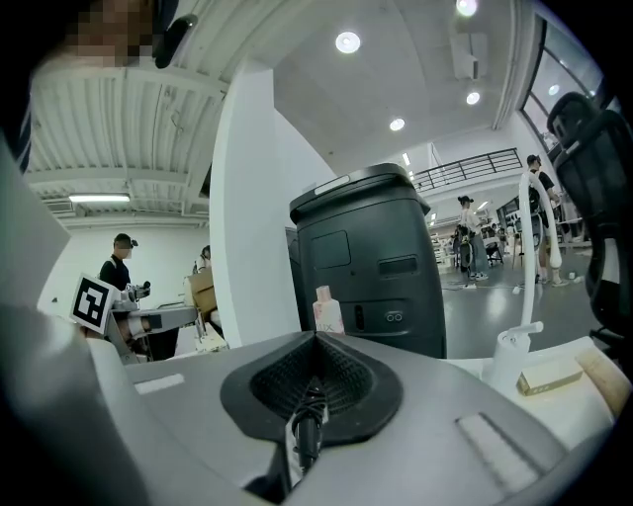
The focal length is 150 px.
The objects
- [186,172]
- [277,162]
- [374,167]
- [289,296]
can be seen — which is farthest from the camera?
[186,172]

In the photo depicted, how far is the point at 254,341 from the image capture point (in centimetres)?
41.0

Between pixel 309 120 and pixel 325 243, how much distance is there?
4641 millimetres

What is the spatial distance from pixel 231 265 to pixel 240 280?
5.2cm

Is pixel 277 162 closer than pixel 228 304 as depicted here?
No

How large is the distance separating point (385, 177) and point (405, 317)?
449mm

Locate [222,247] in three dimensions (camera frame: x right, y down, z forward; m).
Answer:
(-0.285, -0.026, 0.418)

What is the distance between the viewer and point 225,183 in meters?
0.420

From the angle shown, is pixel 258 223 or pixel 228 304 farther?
pixel 258 223

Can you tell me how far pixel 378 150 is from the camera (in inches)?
177.72

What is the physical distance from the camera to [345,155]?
4818mm

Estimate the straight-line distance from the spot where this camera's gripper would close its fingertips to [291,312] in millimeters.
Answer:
466

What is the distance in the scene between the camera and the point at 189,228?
3.200m

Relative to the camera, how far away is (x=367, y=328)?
465mm

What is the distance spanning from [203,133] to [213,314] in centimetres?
208.6

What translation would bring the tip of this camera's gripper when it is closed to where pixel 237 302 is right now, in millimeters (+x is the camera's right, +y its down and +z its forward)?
(-218, 85, 295)

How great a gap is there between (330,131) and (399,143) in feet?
8.067

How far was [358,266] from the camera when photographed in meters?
0.486

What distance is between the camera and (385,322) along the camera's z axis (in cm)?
43.7

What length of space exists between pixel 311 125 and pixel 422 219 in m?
4.769

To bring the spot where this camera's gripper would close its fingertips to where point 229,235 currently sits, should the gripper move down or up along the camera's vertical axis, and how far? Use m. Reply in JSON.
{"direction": "up", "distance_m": 0.115}

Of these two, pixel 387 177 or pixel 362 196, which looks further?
pixel 362 196

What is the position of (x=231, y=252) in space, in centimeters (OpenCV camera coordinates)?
(-24.7, -1.1, 41.5)

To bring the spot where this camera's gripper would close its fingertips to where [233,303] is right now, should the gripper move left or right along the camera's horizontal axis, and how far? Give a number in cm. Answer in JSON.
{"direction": "left", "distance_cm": 22.6}

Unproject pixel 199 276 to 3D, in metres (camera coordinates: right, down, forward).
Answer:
(-1.245, 0.218, 1.378)

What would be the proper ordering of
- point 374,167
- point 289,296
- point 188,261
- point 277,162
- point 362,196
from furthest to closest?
point 188,261 > point 277,162 > point 289,296 > point 362,196 > point 374,167

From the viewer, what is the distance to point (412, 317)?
0.398 m
